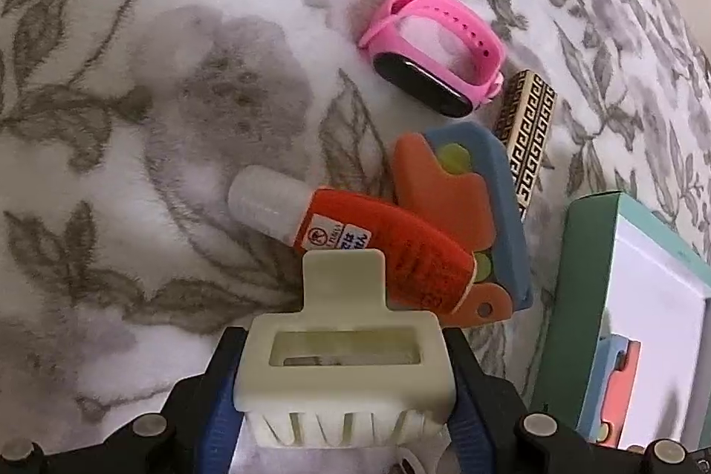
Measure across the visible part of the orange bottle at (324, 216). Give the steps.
Physical size ≈ 7.6 cm
Edge pixels: (239, 173), (468, 290)
Size in pixels = sqrt((468 - 239)^2 + (290 - 173)^2) = 257 px
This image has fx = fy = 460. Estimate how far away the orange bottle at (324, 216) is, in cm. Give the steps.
Distance from the camera = focal length * physical size / size in pixels = 460 * 7.6 / 257 = 13.6 cm
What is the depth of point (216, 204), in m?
0.136
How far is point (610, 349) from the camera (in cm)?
18.3
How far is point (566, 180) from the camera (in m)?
0.209
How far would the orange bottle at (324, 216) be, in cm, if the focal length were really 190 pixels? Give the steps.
Distance from the camera = focal length * physical size / size in pixels = 190 * 7.6 / 257 = 5.6 cm
